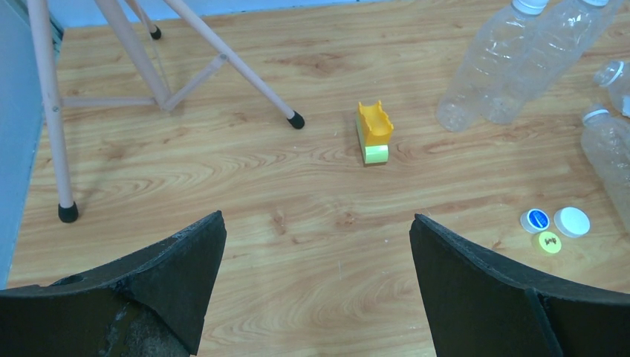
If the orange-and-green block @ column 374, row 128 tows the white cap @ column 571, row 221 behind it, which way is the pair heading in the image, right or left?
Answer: left
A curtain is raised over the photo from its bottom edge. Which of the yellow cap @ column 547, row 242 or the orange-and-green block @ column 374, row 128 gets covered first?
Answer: the yellow cap
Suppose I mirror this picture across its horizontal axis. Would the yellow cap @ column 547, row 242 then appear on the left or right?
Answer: right
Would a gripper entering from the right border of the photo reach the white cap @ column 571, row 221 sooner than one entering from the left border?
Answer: yes
